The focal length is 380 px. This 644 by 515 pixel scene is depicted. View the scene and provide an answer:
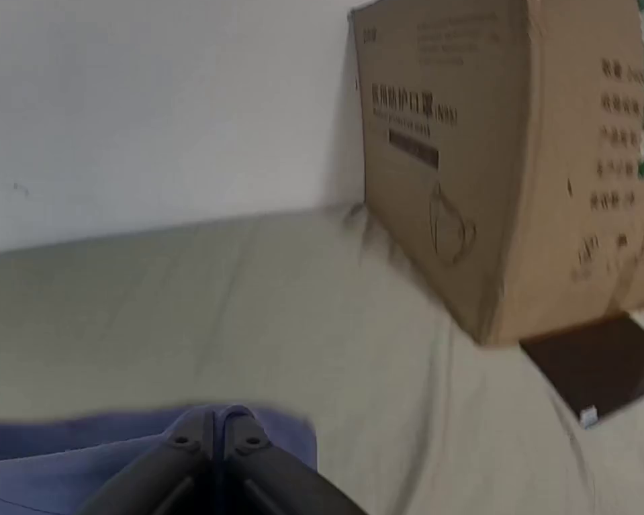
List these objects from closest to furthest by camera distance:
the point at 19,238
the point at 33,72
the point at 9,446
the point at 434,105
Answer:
the point at 9,446 → the point at 434,105 → the point at 33,72 → the point at 19,238

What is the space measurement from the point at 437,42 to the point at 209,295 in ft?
1.789

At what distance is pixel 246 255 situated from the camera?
2.497 ft

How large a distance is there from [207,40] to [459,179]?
25.42 inches

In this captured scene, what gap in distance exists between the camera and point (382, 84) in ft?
2.483

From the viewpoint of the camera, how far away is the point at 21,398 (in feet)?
1.240

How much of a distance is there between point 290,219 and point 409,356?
1.710ft

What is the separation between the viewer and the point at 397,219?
81.4 centimetres

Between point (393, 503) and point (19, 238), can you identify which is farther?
point (19, 238)

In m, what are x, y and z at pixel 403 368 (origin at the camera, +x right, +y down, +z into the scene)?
(0.109, 0.138, 0.476)

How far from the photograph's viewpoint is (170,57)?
2.522 ft

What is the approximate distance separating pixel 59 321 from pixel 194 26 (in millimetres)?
715

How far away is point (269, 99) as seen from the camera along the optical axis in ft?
2.870

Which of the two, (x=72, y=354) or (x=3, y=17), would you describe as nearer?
(x=72, y=354)

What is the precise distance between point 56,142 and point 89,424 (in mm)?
765

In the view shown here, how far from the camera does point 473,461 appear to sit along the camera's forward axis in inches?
13.65

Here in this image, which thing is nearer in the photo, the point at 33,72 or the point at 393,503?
the point at 393,503

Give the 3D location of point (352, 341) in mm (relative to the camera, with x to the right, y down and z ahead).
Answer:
(45, 114, 524)

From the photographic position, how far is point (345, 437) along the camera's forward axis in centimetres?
38.0

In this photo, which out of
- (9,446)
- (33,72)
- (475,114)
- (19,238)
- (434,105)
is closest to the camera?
(9,446)

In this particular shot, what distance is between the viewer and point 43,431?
338 millimetres

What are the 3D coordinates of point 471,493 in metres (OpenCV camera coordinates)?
(0.158, 0.220, 0.314)

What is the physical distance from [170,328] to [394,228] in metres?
0.514
